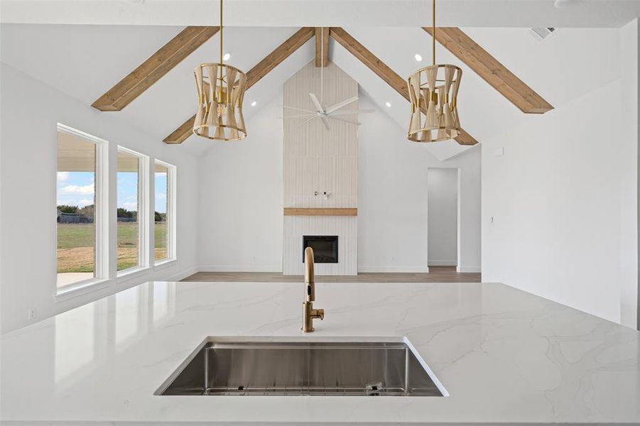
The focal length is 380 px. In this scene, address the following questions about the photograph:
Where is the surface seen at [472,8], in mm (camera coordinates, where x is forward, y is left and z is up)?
(2363, -938, 1258)

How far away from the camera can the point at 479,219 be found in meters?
7.74

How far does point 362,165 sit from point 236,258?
10.6 feet

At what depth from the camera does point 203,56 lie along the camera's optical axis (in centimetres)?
479

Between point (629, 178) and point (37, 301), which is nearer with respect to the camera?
point (629, 178)

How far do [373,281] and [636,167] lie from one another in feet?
15.5

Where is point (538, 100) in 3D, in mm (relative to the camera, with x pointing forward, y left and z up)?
(4328, -2452, 1266)

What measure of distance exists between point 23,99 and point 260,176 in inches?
192

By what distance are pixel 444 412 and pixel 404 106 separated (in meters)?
6.55

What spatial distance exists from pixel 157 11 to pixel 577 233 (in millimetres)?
4218

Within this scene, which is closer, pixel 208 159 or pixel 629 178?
pixel 629 178

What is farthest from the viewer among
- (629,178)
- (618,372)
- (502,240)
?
(502,240)

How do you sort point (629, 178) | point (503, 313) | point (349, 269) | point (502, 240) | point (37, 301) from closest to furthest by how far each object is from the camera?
point (503, 313), point (629, 178), point (37, 301), point (502, 240), point (349, 269)

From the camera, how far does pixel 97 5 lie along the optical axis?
2297 mm

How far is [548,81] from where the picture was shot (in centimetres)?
401

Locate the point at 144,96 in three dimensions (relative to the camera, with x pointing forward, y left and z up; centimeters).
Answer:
(473, 216, 144)

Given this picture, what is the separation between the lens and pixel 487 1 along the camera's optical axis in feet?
7.61

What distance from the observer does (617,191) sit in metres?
3.43

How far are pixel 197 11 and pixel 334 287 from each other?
6.13ft

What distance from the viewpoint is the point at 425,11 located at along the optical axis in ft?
7.85

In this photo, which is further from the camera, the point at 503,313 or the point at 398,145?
the point at 398,145

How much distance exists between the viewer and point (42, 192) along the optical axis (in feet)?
11.3

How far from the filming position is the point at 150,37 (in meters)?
3.87
